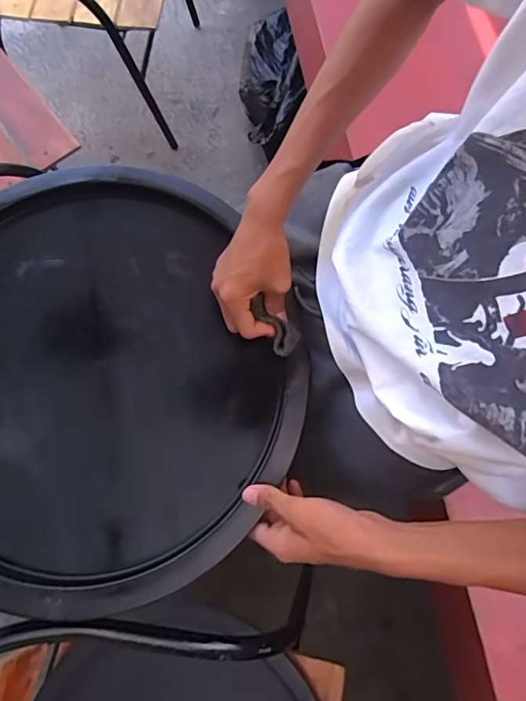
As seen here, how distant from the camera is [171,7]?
1434 millimetres

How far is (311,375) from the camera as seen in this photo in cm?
52.5

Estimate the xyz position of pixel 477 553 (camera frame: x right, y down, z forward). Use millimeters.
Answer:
(163, 148, 414)

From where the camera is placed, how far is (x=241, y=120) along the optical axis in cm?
136.4

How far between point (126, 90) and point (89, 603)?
143.2 centimetres

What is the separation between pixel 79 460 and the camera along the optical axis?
0.518m

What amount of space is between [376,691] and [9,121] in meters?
1.468

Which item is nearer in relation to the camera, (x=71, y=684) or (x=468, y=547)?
(x=468, y=547)

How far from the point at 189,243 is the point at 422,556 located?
0.377 metres

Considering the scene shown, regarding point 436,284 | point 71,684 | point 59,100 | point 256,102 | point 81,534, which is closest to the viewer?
point 436,284

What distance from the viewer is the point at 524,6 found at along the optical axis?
0.881 feet

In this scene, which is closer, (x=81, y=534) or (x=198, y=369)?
(x=81, y=534)

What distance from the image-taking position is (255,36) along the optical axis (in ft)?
3.866

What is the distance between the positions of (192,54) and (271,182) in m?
1.311

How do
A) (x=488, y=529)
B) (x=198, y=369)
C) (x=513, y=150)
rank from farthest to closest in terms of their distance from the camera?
1. (x=198, y=369)
2. (x=488, y=529)
3. (x=513, y=150)

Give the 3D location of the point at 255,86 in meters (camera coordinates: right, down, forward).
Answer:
(-0.023, -0.745, 1.173)

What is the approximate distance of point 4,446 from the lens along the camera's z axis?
494mm

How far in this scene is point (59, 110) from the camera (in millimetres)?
1348

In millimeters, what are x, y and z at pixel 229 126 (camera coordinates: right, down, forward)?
(-110, -728, 1365)

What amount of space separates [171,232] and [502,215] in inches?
13.96

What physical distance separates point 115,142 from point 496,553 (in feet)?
4.601

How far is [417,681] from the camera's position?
119.7cm
